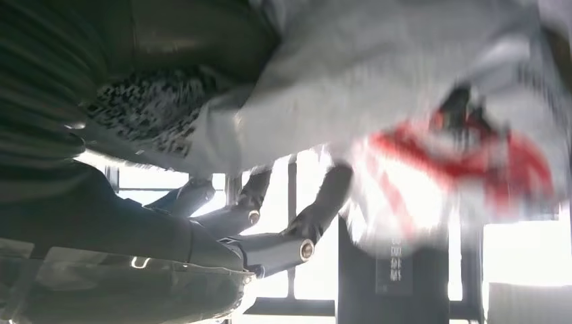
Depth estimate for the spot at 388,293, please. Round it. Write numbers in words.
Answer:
Fifteen inches.
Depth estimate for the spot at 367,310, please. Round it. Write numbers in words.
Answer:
Fifteen inches.
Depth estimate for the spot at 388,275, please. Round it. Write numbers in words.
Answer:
Fifteen inches.
